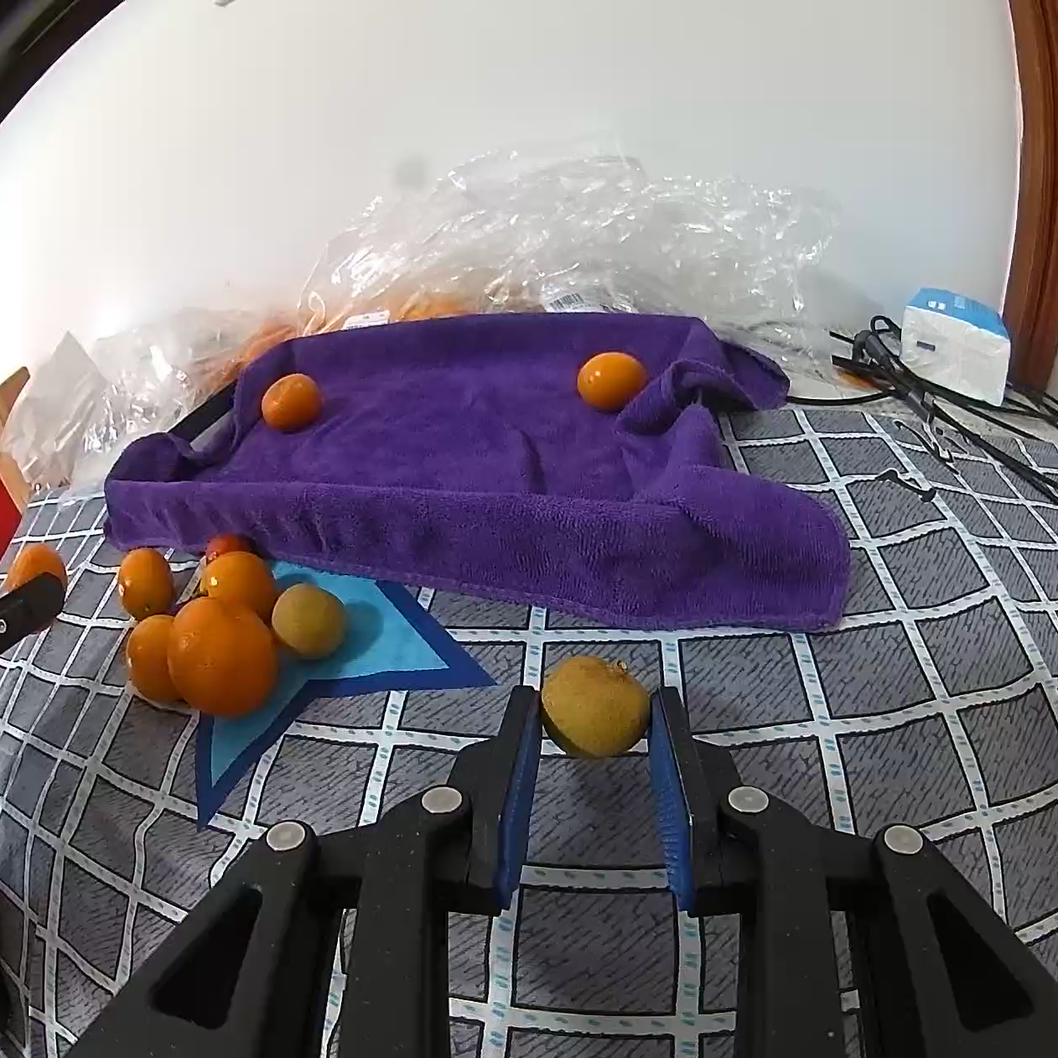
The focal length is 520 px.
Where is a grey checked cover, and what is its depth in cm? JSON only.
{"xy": [972, 702], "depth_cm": 12.5}
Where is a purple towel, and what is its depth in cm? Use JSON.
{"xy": [456, 463], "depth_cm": 23.2}
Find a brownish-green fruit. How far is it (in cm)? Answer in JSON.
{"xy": [595, 705], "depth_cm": 10.7}
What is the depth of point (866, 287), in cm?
39.4
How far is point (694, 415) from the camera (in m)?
0.195
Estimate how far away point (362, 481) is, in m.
0.229
